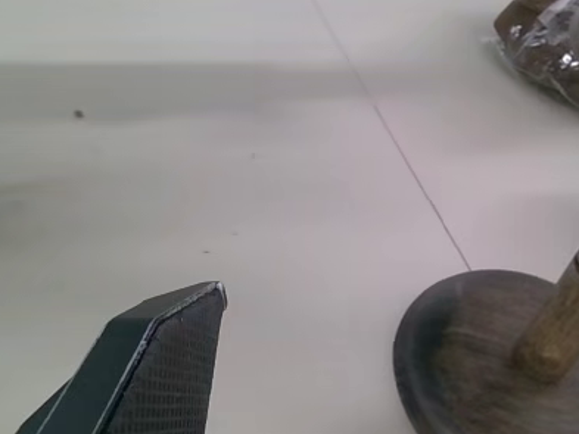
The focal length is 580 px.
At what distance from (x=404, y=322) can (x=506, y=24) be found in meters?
0.392

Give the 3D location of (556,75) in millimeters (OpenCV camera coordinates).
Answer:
(248, -132, 530)

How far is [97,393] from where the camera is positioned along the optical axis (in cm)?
6.6

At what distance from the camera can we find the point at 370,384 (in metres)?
0.309

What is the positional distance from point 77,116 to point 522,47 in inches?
15.99

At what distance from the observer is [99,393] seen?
2.58 inches

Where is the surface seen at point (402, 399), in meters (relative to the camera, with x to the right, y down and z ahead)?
(0.061, 0.098, 0.299)

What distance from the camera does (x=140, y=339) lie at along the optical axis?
0.074 m

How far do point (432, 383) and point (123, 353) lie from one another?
25.9cm

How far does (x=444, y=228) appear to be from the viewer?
1.346ft

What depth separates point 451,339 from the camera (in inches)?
12.73

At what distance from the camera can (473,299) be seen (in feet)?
1.143

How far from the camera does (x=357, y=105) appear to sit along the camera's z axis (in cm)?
51.0

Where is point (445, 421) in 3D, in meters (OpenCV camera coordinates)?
(0.080, 0.106, 0.285)

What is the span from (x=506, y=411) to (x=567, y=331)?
2.20 inches

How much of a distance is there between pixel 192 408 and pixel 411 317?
26.8 centimetres

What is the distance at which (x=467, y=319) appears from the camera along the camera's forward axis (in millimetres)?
335
